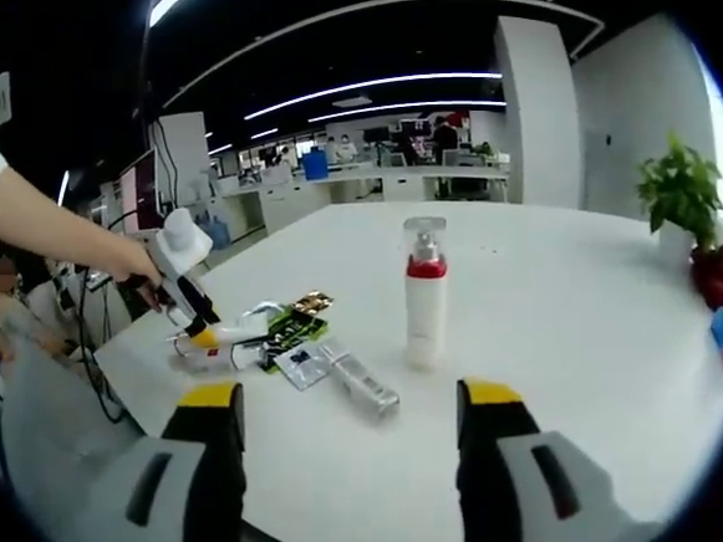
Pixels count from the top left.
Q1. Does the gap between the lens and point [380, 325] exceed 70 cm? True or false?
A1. False.

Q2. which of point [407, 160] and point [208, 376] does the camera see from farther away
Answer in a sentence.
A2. Point [407, 160] is further away.

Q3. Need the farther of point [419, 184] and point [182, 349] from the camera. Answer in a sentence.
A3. The more distant is point [419, 184].

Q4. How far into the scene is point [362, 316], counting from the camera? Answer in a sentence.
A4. It's 39.3 cm away.

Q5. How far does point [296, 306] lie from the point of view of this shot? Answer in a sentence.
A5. It's 43.3 cm away.

